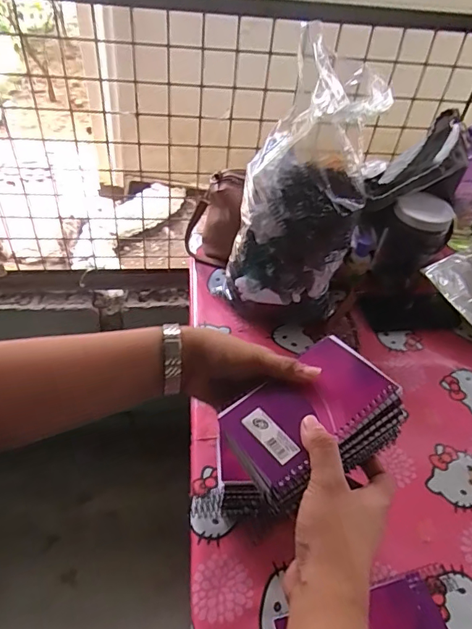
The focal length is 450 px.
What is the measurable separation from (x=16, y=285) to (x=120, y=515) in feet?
2.15

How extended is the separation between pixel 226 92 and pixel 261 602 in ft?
2.47

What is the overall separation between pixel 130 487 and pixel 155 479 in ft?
0.23

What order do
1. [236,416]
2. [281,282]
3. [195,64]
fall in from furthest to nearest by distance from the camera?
1. [195,64]
2. [281,282]
3. [236,416]

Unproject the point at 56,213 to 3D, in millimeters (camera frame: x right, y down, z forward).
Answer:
(-370, -208, 934)

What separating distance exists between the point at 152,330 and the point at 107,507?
98.8 centimetres

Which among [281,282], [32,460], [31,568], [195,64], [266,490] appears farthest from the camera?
[32,460]

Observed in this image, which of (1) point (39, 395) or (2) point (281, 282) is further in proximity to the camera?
(2) point (281, 282)

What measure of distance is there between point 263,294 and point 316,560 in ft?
1.49

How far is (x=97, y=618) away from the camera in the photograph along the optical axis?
40.69 inches

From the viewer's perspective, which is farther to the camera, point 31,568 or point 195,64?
point 31,568

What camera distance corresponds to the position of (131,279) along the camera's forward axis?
1.05 metres

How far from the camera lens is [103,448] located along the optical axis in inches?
51.77

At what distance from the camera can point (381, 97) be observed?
1.850 ft

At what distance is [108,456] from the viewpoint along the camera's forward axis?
4.265 ft

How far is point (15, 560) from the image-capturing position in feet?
3.62

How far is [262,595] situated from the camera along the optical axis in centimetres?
47.7

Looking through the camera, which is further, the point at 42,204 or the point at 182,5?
the point at 42,204

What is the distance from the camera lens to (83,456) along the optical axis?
1.30m

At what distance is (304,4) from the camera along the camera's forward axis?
2.249ft

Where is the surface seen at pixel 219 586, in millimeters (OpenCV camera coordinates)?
(-17, 288, 480)

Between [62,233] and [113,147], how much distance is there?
0.774 feet

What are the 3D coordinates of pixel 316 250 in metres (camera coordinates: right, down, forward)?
(0.113, -0.090, 0.637)
